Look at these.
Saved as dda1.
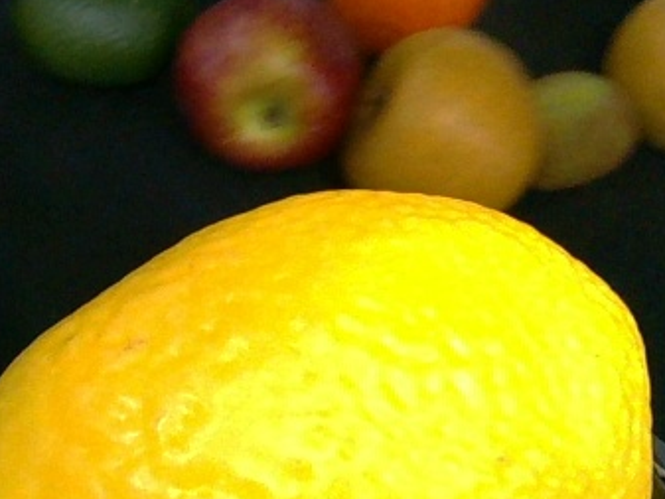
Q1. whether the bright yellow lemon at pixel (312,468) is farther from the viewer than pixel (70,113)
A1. no

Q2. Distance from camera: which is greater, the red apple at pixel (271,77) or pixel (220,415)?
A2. the red apple at pixel (271,77)

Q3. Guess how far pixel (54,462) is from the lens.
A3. approx. 6 cm

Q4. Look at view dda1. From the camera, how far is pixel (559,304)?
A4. approx. 8 cm

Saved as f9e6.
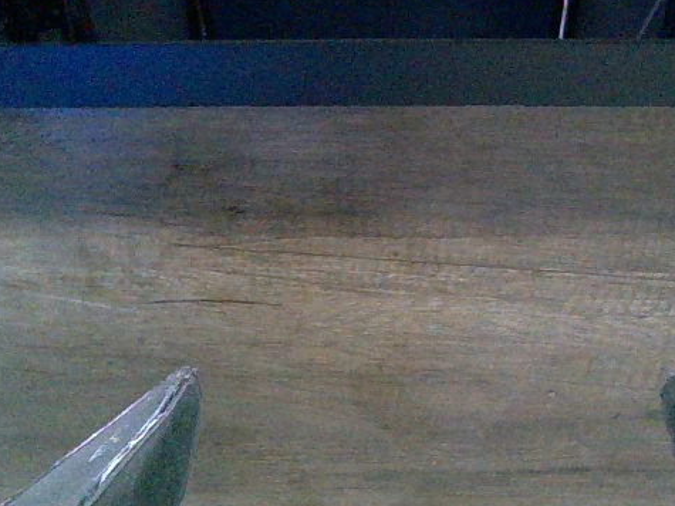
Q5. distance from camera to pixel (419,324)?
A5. approx. 30 cm

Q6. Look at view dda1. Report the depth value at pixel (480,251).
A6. approx. 8 cm

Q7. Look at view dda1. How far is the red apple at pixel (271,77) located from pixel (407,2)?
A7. approx. 10 cm

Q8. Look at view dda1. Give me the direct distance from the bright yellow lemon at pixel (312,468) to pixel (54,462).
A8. approx. 2 cm

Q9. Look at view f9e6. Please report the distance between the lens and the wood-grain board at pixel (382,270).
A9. approx. 29 cm

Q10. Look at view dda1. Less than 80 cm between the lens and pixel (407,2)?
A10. yes

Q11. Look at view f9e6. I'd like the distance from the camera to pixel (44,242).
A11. approx. 30 cm

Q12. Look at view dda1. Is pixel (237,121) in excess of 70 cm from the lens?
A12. no

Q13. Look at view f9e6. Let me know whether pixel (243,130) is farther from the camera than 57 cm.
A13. no

